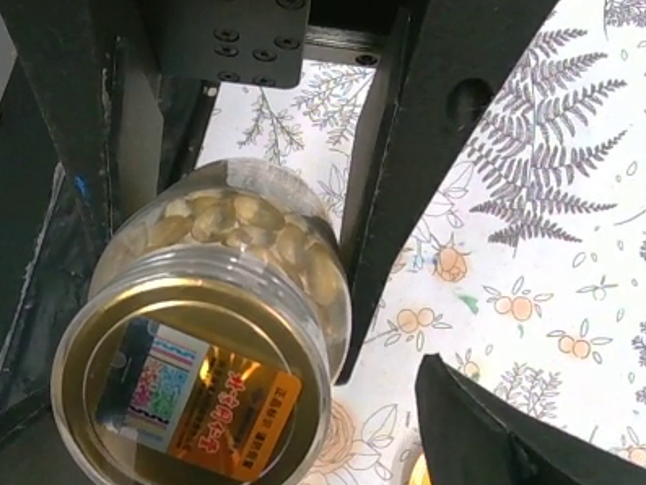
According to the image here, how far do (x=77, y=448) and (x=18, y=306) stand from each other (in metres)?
0.30

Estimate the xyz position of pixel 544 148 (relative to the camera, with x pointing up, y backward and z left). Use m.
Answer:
(0.051, -0.371, -0.122)

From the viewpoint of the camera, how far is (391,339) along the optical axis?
0.35 meters

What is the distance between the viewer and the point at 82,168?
5.13 inches

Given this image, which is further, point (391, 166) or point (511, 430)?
point (391, 166)

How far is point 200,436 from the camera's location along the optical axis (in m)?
0.09

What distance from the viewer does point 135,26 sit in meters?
0.14

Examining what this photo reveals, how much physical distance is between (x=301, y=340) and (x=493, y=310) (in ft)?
0.92

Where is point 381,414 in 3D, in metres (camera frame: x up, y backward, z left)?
(-0.091, -0.338, -0.031)

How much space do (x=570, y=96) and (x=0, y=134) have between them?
0.34 metres

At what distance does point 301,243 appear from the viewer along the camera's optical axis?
0.12 m

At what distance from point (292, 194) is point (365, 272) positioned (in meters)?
0.02

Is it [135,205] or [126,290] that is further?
[135,205]

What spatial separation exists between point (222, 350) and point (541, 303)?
0.967 feet

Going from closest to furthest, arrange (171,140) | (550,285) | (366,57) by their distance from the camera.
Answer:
1. (366,57)
2. (550,285)
3. (171,140)

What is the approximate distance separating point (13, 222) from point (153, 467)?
0.32 metres

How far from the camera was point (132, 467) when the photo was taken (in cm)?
8.9

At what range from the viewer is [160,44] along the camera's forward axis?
0.535ft

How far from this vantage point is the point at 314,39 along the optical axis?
0.536ft

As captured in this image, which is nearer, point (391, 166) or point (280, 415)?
point (280, 415)

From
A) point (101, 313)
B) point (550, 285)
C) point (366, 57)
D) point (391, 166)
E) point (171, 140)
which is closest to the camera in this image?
point (101, 313)

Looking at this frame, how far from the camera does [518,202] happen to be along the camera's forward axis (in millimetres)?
364

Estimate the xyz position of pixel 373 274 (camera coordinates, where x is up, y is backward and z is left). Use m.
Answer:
(-0.007, -0.144, -0.011)
